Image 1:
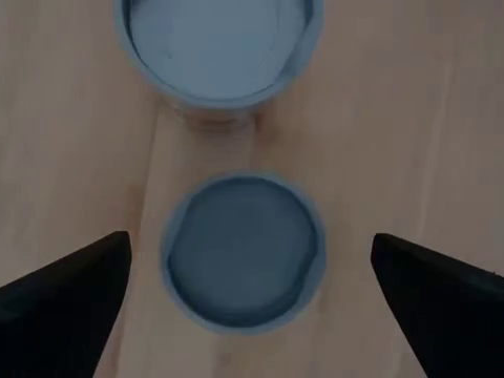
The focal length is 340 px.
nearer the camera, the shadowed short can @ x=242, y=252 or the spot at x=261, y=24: The spot at x=261, y=24
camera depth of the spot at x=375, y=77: 17.6 centimeters
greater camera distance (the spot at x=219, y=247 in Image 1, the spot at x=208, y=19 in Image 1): The spot at x=219, y=247 in Image 1
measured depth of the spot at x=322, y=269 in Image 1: 14.7 centimeters
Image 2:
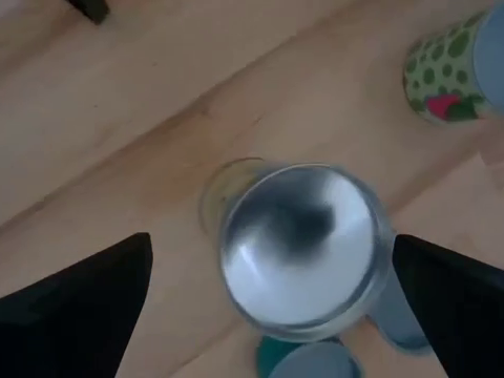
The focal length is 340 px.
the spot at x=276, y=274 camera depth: 12.8 centimeters
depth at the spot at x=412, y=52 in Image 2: 23.2 centimeters
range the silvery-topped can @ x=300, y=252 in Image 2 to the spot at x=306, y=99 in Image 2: 12.7 centimeters
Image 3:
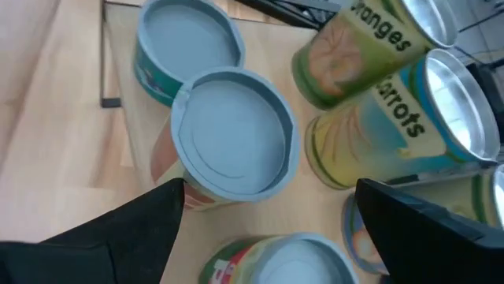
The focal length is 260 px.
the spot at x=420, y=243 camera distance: 7.3 centimeters
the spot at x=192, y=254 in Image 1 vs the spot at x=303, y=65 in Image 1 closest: The spot at x=303, y=65 in Image 1
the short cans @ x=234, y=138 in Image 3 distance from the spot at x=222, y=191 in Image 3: 2.7 centimeters
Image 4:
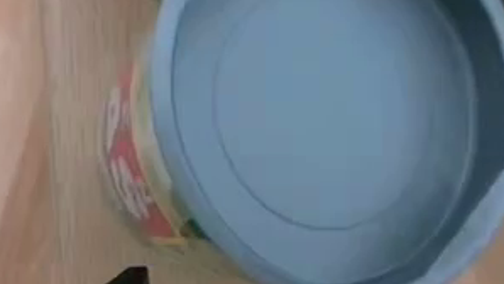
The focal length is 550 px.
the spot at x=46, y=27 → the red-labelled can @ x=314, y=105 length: 7.3 centimeters
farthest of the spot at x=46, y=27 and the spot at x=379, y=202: The spot at x=46, y=27
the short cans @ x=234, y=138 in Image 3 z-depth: 11.8 centimeters
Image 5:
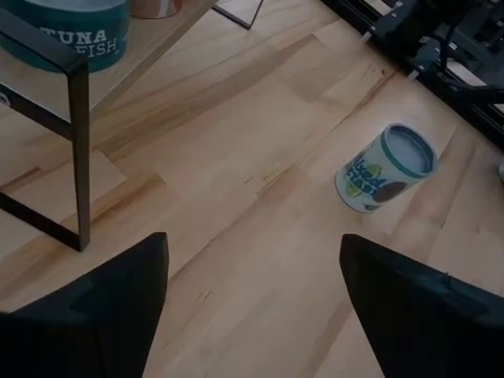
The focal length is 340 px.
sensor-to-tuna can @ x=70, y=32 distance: 14.1 centimeters
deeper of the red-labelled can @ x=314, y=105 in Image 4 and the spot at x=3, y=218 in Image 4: The spot at x=3, y=218 in Image 4
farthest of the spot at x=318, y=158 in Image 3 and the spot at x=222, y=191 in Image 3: The spot at x=318, y=158 in Image 3
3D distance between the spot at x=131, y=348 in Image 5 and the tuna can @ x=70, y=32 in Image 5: 13.3 centimeters
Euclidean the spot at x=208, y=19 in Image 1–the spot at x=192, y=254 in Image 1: 8.9 centimeters
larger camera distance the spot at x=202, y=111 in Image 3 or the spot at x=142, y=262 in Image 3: The spot at x=202, y=111 in Image 3
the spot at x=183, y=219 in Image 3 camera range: 14.6 centimeters
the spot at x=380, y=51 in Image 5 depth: 63.5 centimeters
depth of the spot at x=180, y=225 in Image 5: 30.4 centimeters
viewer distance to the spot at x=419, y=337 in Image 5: 7.3 centimeters
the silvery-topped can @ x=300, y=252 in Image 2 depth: 12.8 centimeters
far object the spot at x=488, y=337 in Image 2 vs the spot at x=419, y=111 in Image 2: The spot at x=419, y=111 in Image 2
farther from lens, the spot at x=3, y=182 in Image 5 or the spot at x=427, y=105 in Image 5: The spot at x=427, y=105 in Image 5
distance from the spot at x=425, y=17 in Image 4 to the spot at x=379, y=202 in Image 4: 2.9 centimeters
